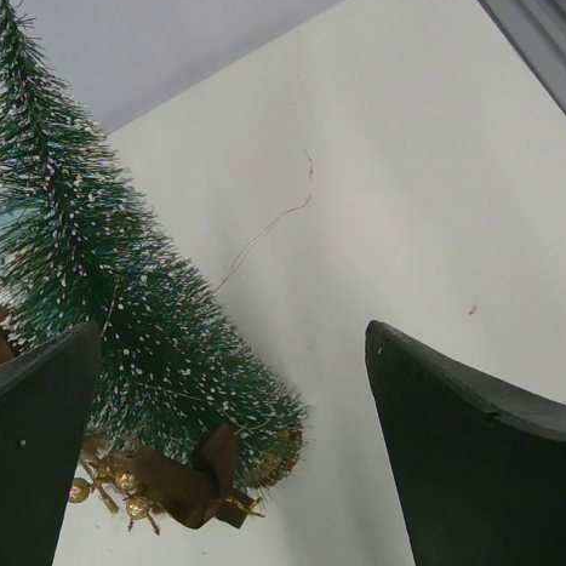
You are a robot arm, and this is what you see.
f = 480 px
Estimate the left/right move needed to align the gripper with the brown ribbon bow at pixel [198, 493].
=> 1.7 cm left.
How far sideways must you move the gripper to be aligned with the tree at pixel [90, 256]?
=> 5.9 cm left.
Compute the distance from the fingertips to the glittery gold ball at pixel [138, 506].
=> 15.2 cm.
How far forward of the tool tip is the tree at pixel [90, 256], along the tool axis?
=> 5.0 cm.
